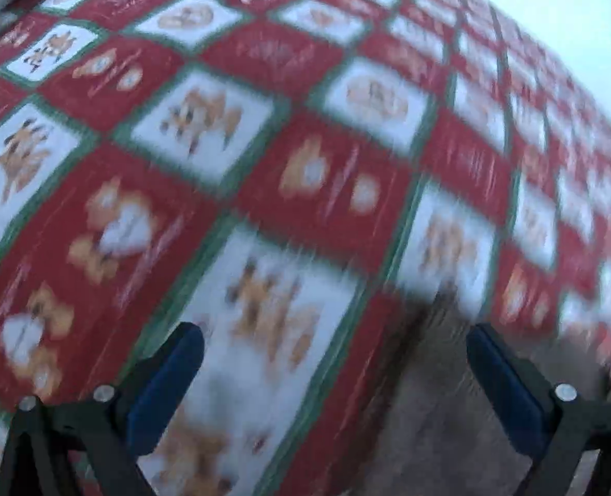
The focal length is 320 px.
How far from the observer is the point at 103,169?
0.496 ft

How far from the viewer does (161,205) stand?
0.155m

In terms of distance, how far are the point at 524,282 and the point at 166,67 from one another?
1.062 ft

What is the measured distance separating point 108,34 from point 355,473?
35.4 cm

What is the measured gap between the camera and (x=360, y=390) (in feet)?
0.473

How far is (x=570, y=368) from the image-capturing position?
18.5 centimetres

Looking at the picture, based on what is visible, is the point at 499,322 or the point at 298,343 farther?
the point at 499,322

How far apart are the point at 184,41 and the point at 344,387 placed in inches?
10.63

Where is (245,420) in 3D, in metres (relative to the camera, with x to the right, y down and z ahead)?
(-0.028, 0.077, 0.125)

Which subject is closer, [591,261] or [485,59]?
[591,261]

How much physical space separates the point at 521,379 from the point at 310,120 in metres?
0.191

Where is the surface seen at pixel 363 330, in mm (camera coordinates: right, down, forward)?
(29, 43, 157)

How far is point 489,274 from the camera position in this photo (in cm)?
20.0

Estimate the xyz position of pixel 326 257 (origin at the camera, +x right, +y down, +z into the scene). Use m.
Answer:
(0.011, 0.005, 0.168)

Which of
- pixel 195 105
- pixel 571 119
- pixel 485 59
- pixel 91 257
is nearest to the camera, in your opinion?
pixel 91 257

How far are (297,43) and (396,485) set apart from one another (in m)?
0.317

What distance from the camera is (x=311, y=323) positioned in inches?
5.98

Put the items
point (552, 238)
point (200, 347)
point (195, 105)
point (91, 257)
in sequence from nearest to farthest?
point (200, 347) → point (91, 257) → point (195, 105) → point (552, 238)

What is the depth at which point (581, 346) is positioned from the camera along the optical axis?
19.8cm

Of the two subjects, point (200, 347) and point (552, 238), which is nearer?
point (200, 347)

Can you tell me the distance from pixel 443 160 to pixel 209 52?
204 millimetres

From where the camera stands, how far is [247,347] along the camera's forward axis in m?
0.139

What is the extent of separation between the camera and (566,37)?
827mm
